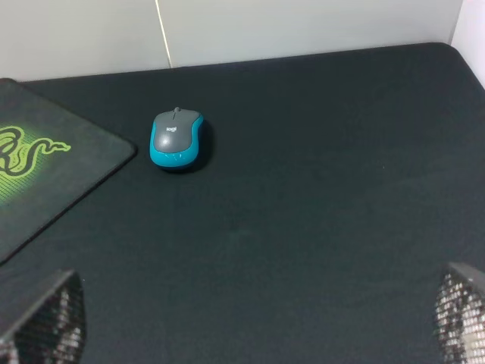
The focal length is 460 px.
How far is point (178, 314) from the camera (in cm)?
39.0
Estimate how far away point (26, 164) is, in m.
0.53
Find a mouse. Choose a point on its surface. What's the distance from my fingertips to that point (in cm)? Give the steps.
Where the fingertips would meet: at (253, 298), depth ≈ 12.0 cm
Mouse: at (175, 137), depth ≈ 49.6 cm
Ahead = object depth - fingertip depth = 49.6 - 12.0 = 37.6 cm
Right of the fingertips ≈ -7.6 cm
Down from the fingertips ≈ -7.9 cm
Distance = √(ahead² + right² + down²) = √(37.6² + (-7.6)² + (-7.9)²) = 39.2 cm
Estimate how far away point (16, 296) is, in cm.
41.5
